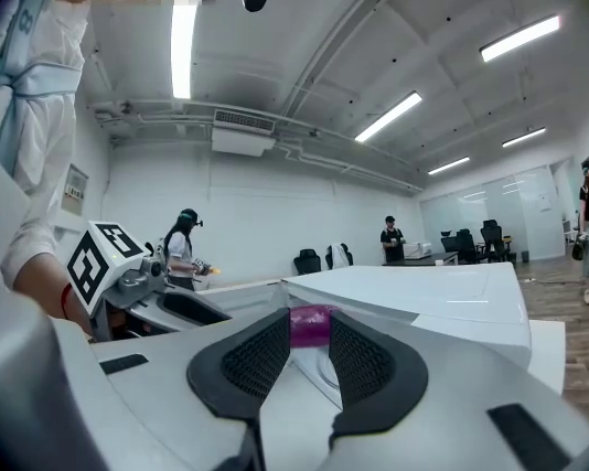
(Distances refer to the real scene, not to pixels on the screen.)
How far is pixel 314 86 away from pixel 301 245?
9.172 feet

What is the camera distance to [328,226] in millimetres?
3427

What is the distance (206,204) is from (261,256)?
4.154ft

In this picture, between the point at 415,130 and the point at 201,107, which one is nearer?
the point at 201,107

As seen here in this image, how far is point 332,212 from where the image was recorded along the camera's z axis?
351.5 cm

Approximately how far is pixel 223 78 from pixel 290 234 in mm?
2726

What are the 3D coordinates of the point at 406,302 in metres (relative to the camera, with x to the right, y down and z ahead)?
(0.123, 0.077, 0.157)

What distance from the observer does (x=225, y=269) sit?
2.591 m

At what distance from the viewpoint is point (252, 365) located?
6.7 centimetres

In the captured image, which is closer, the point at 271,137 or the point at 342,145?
the point at 271,137

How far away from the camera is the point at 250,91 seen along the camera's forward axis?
197.4cm

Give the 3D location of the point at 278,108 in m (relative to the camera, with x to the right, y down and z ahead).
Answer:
(-0.298, -2.118, 2.369)

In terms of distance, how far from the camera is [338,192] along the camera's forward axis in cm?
363.7

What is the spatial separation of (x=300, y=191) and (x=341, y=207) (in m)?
1.040

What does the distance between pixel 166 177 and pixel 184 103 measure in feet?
4.150

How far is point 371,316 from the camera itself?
0.583 feet

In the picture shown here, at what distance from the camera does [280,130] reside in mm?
2654

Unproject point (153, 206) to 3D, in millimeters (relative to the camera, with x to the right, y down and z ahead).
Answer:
(-2258, -427, 2235)

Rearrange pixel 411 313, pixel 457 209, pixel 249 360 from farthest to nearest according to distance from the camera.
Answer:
1. pixel 457 209
2. pixel 411 313
3. pixel 249 360

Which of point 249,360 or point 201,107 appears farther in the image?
point 201,107

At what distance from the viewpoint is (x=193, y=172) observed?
2.517 metres

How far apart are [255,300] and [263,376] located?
32.2 centimetres

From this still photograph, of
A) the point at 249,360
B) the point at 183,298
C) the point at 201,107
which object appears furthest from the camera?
the point at 201,107
